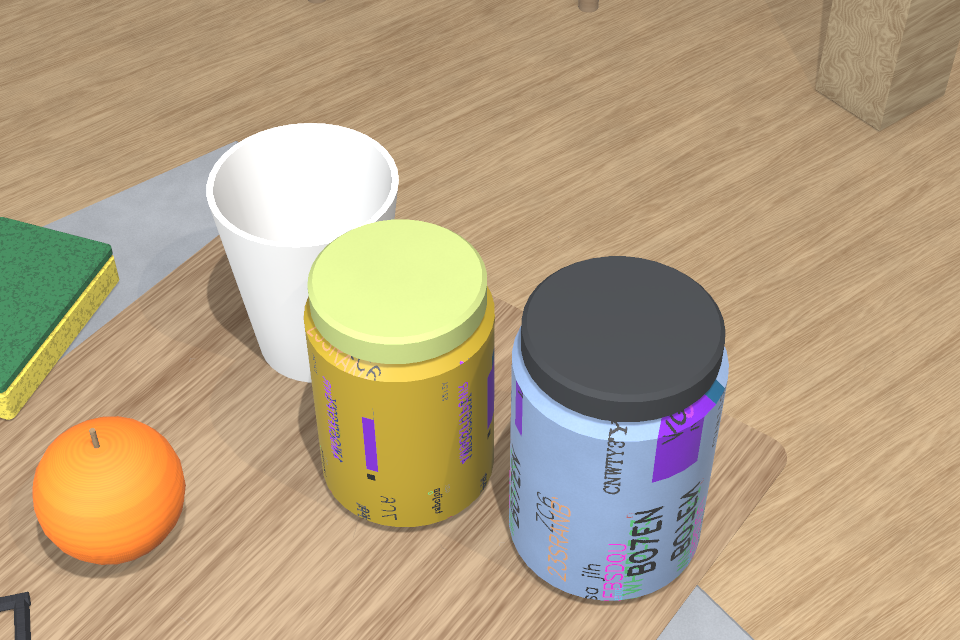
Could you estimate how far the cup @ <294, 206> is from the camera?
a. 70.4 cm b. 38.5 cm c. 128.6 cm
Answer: a. 70.4 cm
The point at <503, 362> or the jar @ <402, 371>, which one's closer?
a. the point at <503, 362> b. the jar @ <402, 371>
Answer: b. the jar @ <402, 371>
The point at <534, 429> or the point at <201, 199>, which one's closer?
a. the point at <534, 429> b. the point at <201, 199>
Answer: a. the point at <534, 429>
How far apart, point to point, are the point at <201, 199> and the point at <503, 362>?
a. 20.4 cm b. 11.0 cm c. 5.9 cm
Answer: a. 20.4 cm
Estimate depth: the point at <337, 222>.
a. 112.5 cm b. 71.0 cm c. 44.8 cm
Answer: b. 71.0 cm
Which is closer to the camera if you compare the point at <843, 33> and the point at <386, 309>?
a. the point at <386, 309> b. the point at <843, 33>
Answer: a. the point at <386, 309>
